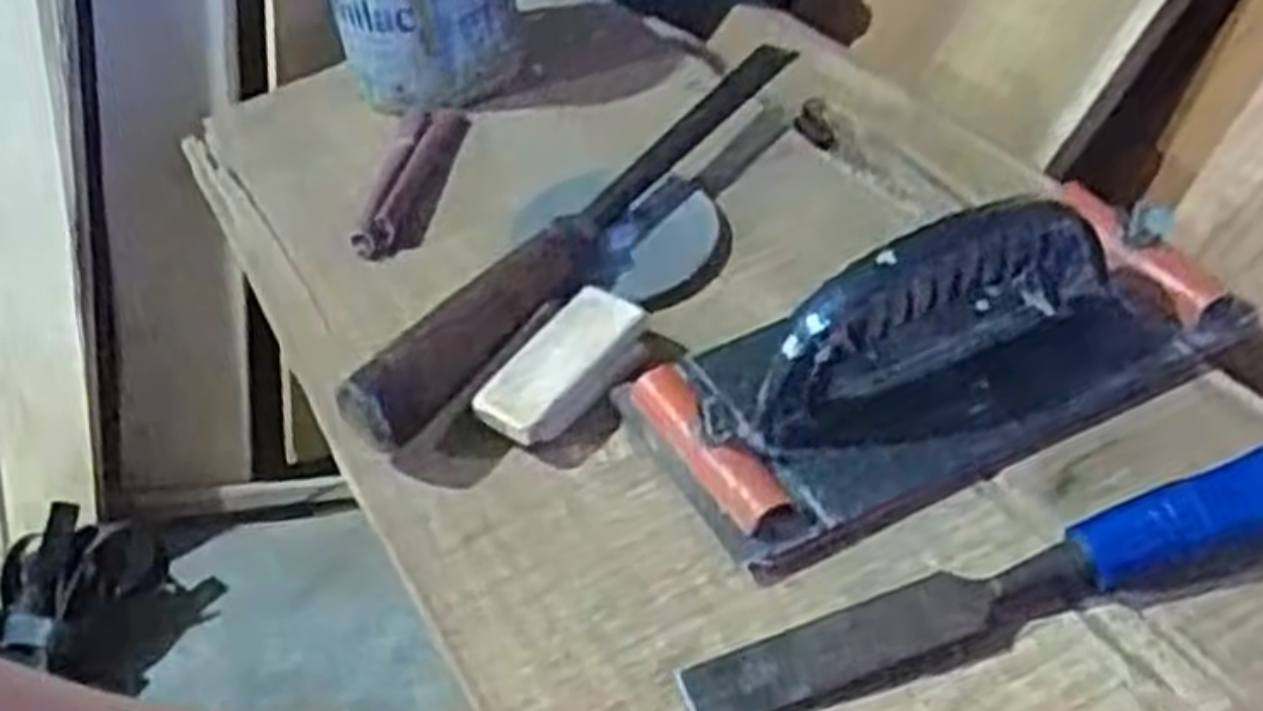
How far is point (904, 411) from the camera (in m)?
0.438
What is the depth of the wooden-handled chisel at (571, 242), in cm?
56.7
